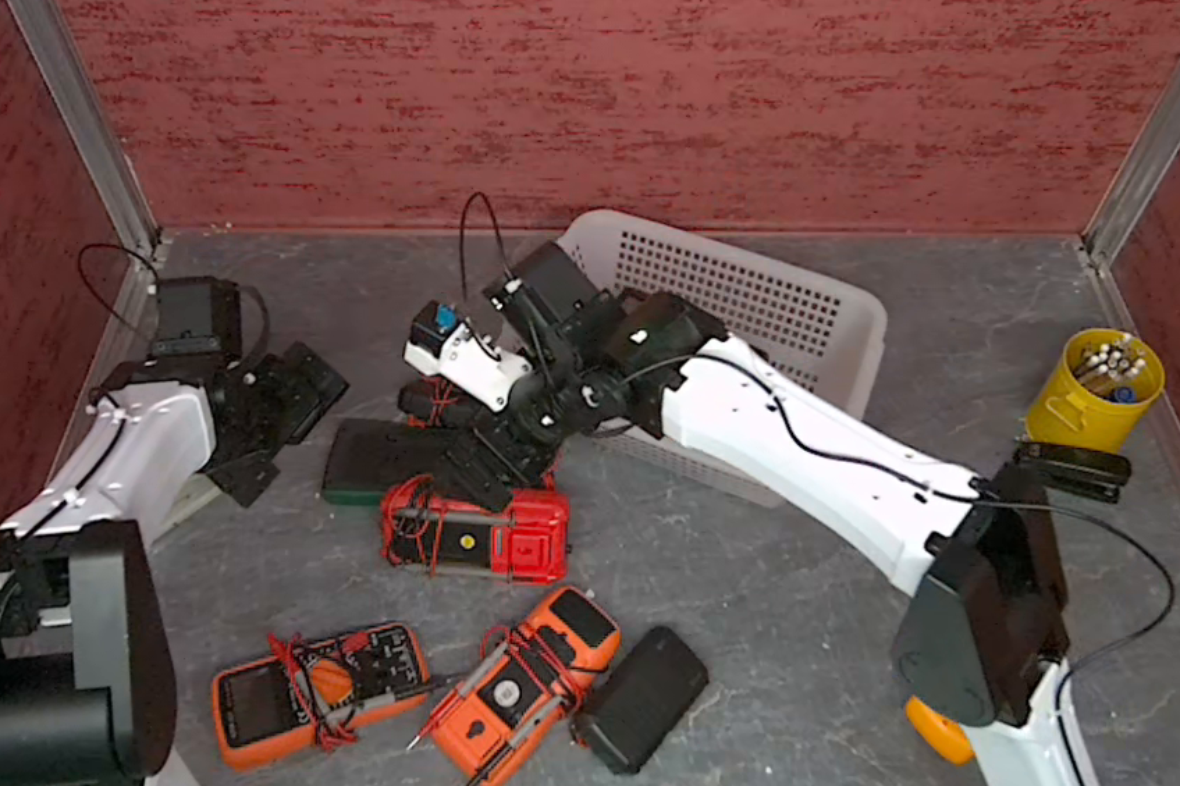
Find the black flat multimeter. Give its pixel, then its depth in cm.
(649, 690), 85.6 cm
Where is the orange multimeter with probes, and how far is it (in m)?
(523, 679), 0.845 m
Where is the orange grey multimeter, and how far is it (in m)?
(287, 703), 0.829 m
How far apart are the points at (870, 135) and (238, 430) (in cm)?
77.0
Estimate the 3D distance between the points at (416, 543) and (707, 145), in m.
0.56
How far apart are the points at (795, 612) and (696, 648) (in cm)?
10.1
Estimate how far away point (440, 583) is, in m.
0.94
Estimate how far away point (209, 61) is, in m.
1.08
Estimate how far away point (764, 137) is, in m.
1.15
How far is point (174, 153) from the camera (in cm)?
117.5
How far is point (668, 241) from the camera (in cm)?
110.8
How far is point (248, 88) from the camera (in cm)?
110.9
